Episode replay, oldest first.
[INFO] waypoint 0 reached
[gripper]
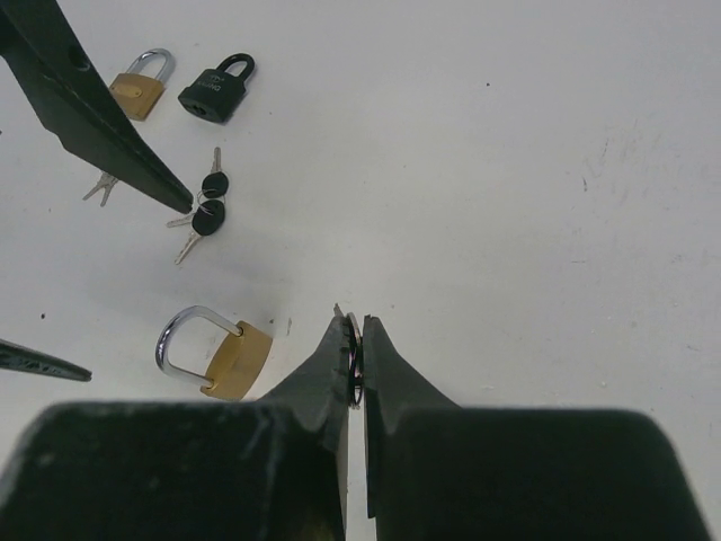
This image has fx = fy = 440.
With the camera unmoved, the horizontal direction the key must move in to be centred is right.
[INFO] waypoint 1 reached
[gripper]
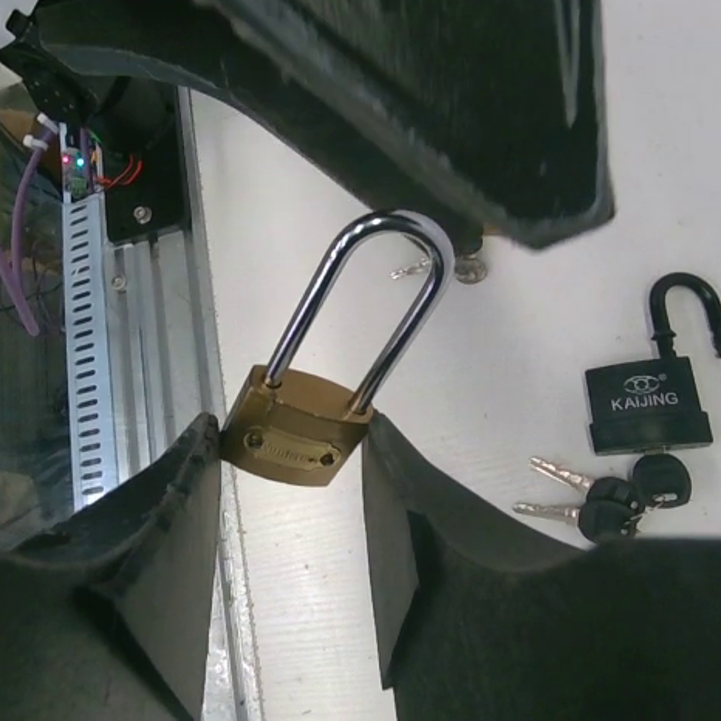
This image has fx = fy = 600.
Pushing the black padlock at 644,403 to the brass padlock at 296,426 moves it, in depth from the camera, closer
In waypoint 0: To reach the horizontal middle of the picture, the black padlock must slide right.
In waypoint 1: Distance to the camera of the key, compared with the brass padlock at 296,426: farther.
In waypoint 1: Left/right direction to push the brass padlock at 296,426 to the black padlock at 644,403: right.
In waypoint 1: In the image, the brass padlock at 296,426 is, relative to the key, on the left.
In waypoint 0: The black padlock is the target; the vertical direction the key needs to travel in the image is up.
